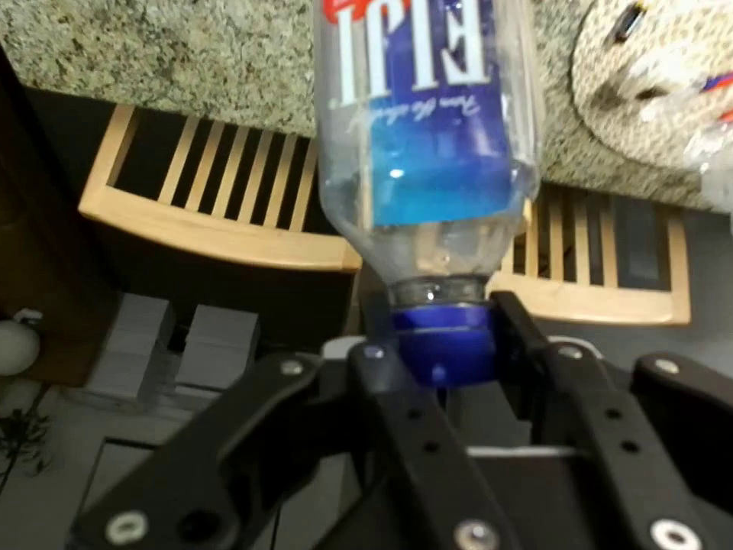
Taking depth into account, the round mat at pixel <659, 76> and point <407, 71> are 0.558 m apart.
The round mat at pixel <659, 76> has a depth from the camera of 0.597 m.
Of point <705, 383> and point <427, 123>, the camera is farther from point <427, 123>.
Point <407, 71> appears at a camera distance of 0.147 m.
